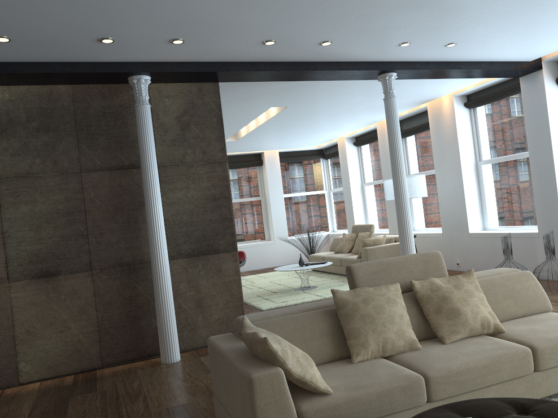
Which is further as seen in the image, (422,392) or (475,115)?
(475,115)

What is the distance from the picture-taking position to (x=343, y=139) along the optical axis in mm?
12126

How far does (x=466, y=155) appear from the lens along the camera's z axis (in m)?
8.46

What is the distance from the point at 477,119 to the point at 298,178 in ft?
19.6

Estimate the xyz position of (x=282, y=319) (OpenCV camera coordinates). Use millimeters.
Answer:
(23, 709, 3212)

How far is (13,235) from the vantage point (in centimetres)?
484

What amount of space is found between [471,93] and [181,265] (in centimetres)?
583

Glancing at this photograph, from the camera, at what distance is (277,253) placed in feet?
42.5

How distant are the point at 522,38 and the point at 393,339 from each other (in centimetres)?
418

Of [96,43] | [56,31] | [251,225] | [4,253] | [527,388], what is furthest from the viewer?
[251,225]

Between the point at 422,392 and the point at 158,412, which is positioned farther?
the point at 158,412

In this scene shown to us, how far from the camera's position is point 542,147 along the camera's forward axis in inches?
271

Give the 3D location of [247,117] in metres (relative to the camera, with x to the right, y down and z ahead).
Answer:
(-0.53, -1.51, 8.26)

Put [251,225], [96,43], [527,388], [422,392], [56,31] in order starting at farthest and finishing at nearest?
[251,225] → [96,43] → [56,31] → [527,388] → [422,392]

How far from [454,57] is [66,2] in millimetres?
4431

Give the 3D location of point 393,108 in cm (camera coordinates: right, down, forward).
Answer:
(138, -122, 605)

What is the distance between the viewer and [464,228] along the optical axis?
8.49 meters

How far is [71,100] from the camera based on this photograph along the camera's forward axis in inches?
200

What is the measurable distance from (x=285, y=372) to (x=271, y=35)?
3.18 m

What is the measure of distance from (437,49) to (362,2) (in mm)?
1910

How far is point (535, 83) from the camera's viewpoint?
6880 mm

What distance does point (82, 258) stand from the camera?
505 cm

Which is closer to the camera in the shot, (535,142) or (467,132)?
(535,142)
